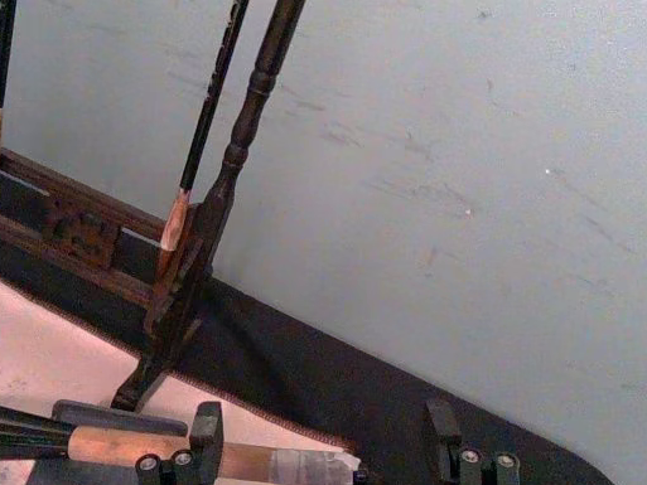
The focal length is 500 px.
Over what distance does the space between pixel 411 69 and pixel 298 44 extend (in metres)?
0.090

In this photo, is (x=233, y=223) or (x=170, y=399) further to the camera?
(x=233, y=223)

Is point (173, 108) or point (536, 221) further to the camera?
point (173, 108)

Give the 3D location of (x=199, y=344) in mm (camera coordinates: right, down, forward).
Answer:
(-94, 78, 371)

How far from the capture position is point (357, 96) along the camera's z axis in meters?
0.394

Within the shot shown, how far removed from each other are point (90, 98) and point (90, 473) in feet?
1.166

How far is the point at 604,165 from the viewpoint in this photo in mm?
369

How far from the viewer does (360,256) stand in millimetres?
435

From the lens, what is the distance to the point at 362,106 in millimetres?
395

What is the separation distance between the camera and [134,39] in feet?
1.377

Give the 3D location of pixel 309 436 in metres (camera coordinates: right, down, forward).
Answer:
(-0.009, 0.126, 0.318)

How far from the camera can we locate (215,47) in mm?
407

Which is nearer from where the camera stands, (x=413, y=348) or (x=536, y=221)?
(x=536, y=221)

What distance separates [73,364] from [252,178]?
0.689 feet

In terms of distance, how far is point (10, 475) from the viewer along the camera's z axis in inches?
8.94

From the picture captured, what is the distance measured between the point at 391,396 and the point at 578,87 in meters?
0.269

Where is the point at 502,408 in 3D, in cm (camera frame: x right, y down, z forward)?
(16.1, 15.0, 44.8)

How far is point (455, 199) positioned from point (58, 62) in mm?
372

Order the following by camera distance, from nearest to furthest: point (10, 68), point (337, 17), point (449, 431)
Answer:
point (449, 431) < point (337, 17) < point (10, 68)

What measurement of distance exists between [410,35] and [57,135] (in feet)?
1.104

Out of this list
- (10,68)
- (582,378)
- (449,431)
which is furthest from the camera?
(10,68)

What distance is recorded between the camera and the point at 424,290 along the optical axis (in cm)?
43.1

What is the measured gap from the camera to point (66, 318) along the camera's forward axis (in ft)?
1.110
